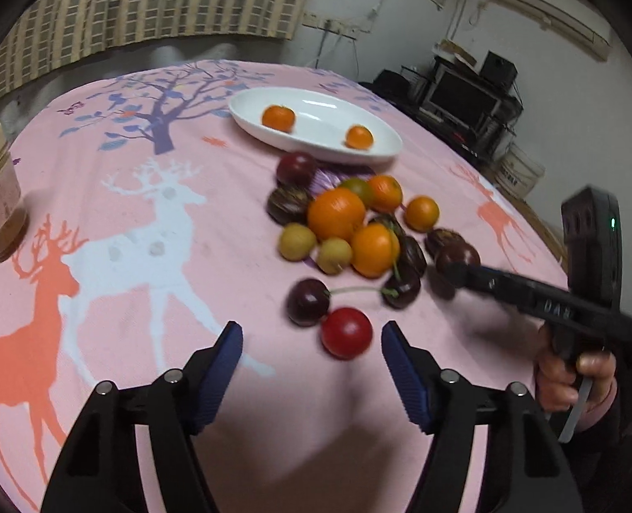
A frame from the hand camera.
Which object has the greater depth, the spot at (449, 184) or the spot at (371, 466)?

the spot at (449, 184)

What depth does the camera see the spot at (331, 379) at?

around 13.6 centimetres

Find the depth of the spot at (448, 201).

around 32.2 centimetres

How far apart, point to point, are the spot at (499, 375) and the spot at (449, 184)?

around 30.1 centimetres

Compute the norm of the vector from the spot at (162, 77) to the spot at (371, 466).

around 71.8 centimetres

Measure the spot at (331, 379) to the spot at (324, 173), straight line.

around 21.3 centimetres

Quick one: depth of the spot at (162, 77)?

around 39.7 centimetres

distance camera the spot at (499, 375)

around 15.6 centimetres

